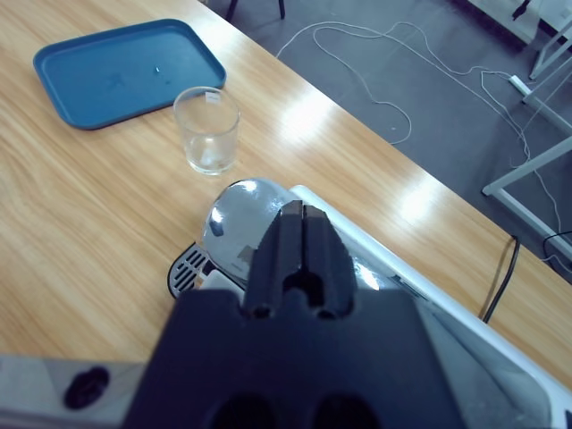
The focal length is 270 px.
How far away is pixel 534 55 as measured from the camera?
255.9cm

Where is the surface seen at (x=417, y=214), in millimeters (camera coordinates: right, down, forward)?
(197, -21, 421)

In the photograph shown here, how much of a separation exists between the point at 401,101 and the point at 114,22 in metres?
1.695

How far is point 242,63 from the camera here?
457 mm

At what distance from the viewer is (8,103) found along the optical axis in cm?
32.8

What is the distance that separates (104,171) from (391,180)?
0.411 meters

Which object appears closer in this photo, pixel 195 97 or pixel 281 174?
pixel 195 97

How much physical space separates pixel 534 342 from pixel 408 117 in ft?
5.238

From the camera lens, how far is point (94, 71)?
37.6 centimetres

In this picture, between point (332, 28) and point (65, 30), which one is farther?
point (332, 28)

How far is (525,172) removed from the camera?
1.344 meters

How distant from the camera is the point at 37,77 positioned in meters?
0.352

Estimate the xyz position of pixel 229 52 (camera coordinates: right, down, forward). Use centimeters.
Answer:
(-11.2, -30.4, 46.0)

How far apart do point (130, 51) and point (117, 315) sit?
0.394m

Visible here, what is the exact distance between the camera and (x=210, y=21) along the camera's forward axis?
0.478 metres

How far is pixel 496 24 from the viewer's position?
2.602 m

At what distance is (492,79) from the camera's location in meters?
2.120

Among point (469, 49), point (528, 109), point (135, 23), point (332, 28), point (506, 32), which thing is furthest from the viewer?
point (506, 32)

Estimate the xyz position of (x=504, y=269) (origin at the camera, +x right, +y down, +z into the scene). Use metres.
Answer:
(0.335, 0.067, 0.418)

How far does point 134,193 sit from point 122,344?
0.565 feet

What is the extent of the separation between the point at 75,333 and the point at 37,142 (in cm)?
24.1

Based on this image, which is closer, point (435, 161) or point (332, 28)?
point (435, 161)

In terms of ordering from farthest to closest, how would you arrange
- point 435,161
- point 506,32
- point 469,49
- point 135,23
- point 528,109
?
point 506,32
point 469,49
point 528,109
point 435,161
point 135,23
